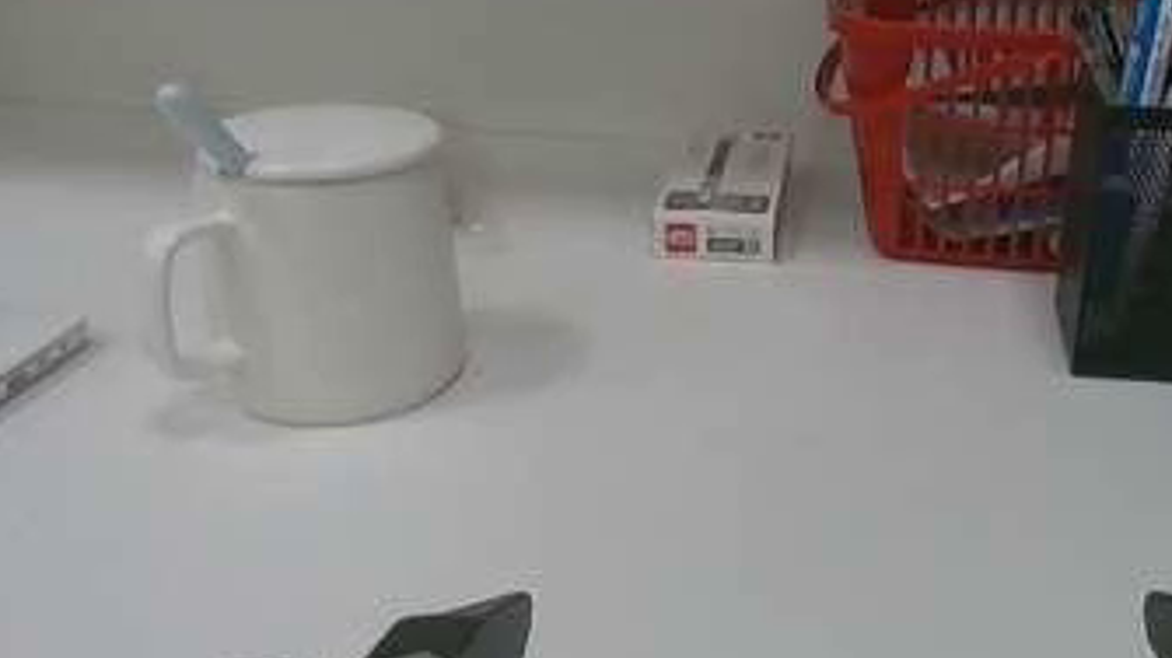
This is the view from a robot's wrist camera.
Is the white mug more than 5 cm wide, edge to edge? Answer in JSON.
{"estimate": true}
